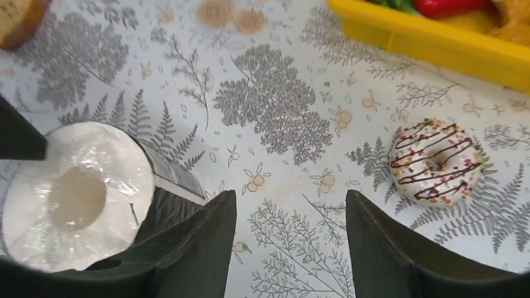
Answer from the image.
<question>Suppose a calibration error shifted a marker from the white donut to the plain white paper towel roll. In which direction is the shift, right or left?</question>
<answer>Left.</answer>
<question>From the camera's view, which side of the white donut faces away from the plain white paper towel roll, right or left, so a sideways reach there won't hit the plain white paper towel roll?</question>
<answer>Right.</answer>
